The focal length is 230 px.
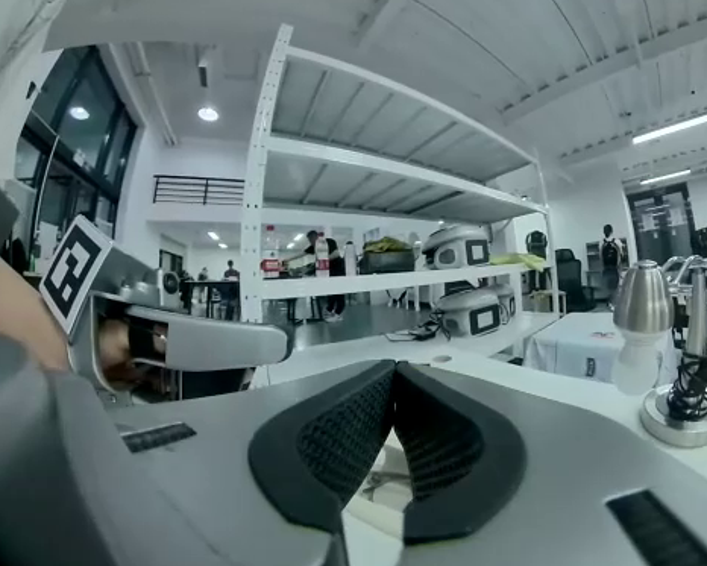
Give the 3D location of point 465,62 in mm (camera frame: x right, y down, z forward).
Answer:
(938, -1998, 1333)

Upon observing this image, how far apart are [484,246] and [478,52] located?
71.32 inches

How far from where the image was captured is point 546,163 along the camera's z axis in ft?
8.722

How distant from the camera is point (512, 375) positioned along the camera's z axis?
471mm

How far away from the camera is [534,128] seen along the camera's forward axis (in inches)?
80.78

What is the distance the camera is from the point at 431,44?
1211mm

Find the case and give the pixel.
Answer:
(381,481)

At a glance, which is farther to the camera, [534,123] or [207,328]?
[534,123]

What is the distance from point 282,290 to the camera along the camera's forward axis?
0.626 meters

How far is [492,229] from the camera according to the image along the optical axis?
1.825 metres

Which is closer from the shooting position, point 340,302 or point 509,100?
point 509,100

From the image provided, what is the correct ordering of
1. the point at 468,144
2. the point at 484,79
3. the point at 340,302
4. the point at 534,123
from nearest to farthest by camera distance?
the point at 468,144 → the point at 484,79 → the point at 534,123 → the point at 340,302

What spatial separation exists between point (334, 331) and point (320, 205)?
7.465 ft

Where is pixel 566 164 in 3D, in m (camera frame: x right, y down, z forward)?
(3.687, -1.991, 2.569)

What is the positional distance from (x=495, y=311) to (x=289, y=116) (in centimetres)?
158.0

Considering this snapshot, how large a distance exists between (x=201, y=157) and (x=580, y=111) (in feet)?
26.465

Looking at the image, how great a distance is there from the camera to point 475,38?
3.434 ft

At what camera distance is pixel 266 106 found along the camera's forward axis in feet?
1.898
